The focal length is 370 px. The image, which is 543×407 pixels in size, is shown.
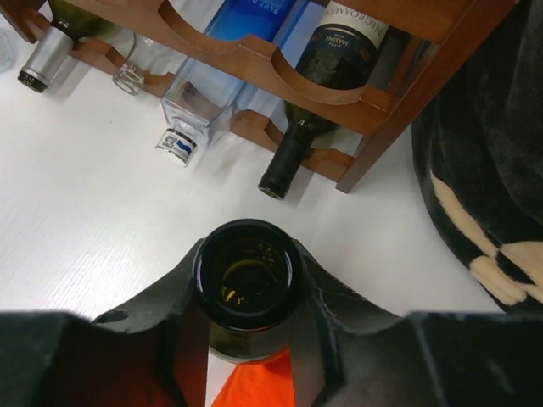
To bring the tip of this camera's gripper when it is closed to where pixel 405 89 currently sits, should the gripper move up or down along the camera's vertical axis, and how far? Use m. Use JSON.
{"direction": "up", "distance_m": 0.088}

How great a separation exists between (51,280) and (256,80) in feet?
0.928

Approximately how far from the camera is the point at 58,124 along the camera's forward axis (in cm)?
40.3

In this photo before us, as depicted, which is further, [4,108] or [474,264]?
[4,108]

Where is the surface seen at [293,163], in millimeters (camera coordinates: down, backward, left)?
(-39, -362, -22)

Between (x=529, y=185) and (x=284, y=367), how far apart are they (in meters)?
0.210

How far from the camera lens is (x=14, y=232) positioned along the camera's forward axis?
0.369m

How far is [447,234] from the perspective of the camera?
1.124ft

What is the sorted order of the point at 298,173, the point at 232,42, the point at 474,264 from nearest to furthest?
1. the point at 232,42
2. the point at 474,264
3. the point at 298,173

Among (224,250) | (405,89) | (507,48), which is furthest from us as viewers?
(405,89)

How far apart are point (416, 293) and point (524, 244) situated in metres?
0.145

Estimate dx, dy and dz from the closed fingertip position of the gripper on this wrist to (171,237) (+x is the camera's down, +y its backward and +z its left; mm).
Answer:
(19, -228, 95)

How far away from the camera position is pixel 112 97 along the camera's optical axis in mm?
415

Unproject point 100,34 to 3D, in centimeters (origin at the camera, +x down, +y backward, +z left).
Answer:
(-19.0, -40.1, 19.2)

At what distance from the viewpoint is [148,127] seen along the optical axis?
408 millimetres

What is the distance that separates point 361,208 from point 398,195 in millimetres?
43

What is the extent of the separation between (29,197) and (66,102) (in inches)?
4.60

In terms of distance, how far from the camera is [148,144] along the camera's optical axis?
40.3 centimetres

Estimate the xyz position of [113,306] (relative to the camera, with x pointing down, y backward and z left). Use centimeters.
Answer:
(10.3, -35.6, 15.7)

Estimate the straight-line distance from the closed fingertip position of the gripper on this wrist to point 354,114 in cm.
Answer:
16.6

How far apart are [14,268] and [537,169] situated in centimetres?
43.8

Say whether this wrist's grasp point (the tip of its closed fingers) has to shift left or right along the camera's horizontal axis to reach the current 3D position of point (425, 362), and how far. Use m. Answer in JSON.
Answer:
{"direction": "right", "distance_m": 0.022}

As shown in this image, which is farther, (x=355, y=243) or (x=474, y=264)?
(x=355, y=243)

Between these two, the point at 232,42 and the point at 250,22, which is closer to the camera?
the point at 232,42

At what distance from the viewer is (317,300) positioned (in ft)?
0.280

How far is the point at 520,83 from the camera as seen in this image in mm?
167

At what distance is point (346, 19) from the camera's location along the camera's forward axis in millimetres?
357
